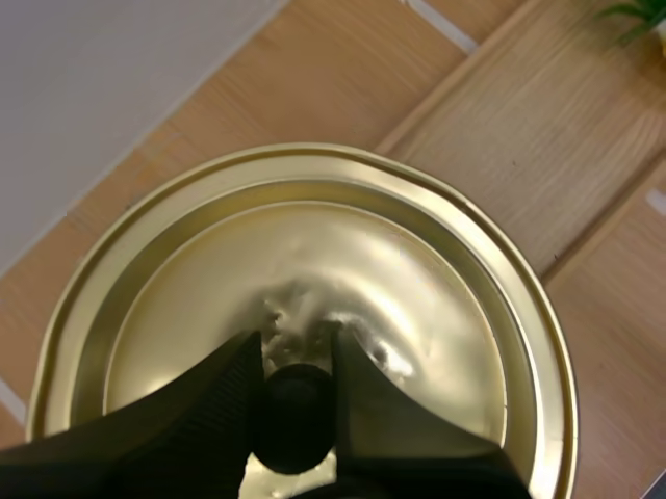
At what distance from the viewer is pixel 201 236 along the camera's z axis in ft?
0.45

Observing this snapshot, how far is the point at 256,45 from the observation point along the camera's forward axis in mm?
331

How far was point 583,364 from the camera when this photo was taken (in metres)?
0.29

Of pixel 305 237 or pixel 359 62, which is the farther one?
pixel 359 62

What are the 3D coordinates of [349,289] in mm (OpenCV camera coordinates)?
(3, 14, 139)

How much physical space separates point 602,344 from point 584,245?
2.97 inches

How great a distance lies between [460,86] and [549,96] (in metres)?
0.07

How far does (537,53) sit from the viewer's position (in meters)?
0.31

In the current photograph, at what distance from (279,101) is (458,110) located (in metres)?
0.14

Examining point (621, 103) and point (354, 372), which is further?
point (621, 103)

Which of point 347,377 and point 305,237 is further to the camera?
point 305,237

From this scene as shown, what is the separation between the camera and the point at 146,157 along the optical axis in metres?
0.32

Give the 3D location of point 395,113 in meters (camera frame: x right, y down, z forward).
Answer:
(0.044, -0.107, 0.320)

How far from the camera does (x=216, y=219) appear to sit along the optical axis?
0.14m

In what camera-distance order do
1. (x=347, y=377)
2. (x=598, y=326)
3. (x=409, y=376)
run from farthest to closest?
(x=598, y=326)
(x=409, y=376)
(x=347, y=377)

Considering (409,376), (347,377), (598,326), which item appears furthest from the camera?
(598,326)

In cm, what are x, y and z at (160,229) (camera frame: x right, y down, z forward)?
(-5.8, -0.6, 13.1)

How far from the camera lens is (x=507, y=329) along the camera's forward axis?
13.2 cm

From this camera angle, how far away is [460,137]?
30.6cm

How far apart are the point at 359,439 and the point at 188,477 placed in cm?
3.7

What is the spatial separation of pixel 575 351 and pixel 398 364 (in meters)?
0.22

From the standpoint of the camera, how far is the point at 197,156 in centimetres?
32.1

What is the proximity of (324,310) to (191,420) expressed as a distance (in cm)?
6.8
